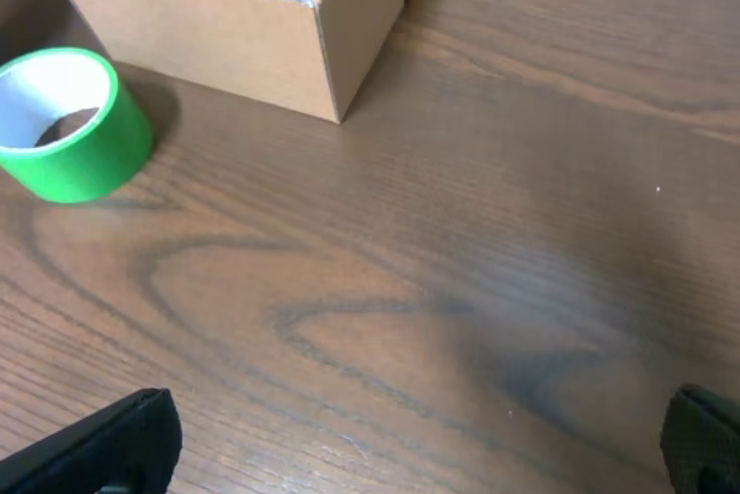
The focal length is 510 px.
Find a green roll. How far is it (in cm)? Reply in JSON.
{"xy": [57, 82], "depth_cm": 33.8}
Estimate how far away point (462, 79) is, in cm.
38.0
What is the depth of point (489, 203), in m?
0.331
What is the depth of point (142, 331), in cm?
29.0
